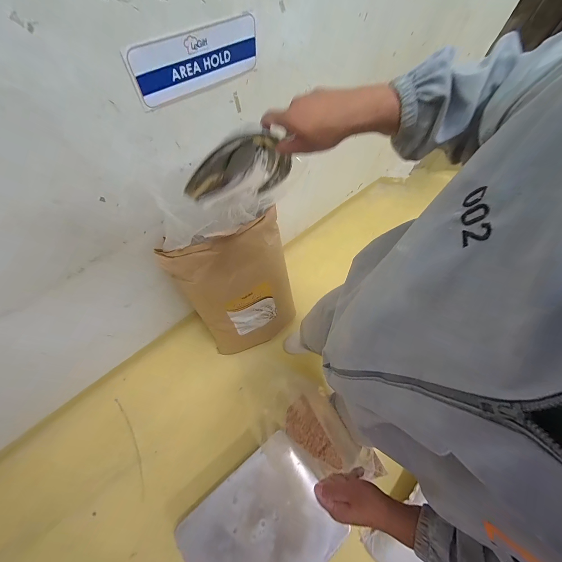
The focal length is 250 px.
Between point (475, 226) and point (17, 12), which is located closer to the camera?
point (475, 226)

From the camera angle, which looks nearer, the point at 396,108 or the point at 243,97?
the point at 396,108

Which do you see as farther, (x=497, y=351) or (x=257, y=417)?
(x=257, y=417)

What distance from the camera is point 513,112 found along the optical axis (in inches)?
7.93

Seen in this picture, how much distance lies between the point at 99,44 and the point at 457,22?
1504 mm

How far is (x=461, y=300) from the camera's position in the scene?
0.638ft

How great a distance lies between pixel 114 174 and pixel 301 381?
3.280 ft

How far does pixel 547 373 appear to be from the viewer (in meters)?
0.133

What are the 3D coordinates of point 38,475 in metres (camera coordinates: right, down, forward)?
(-1.214, 0.975, 1.253)

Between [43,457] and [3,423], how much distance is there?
26.9 cm

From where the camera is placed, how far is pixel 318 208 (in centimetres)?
178.3

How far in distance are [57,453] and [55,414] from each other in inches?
7.69

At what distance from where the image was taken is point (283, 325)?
1.368 metres

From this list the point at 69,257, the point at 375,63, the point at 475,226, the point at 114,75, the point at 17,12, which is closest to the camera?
the point at 475,226

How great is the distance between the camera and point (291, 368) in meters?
1.233

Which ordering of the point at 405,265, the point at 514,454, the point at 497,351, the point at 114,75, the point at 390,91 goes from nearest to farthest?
the point at 514,454 < the point at 497,351 < the point at 405,265 < the point at 390,91 < the point at 114,75

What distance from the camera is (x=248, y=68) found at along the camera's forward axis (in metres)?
0.597

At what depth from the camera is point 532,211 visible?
0.153 m

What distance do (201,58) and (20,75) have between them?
30.8 cm

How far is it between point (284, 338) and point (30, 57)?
1238mm

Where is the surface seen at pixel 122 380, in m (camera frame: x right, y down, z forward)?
(-0.824, 0.518, 1.300)

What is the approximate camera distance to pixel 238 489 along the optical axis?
1011 mm

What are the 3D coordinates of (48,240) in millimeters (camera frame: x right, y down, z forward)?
(-544, -94, 585)
